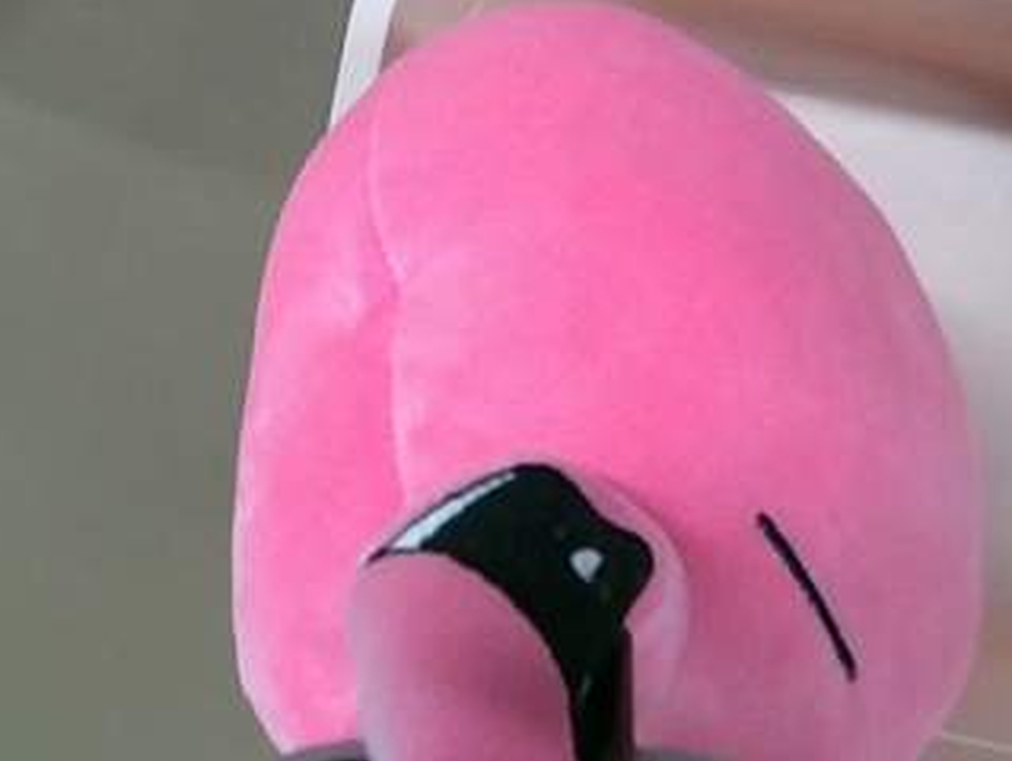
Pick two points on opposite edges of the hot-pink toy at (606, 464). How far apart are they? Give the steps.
Real size ~ 12.5 cm
Opposite edges: (240, 648), (926, 305)
Size in the image = sqrt((926 - 240)**2 + (648 - 305)**2) = 767 px
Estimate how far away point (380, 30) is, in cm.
33.4
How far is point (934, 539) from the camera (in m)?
0.20
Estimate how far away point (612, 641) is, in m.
0.14
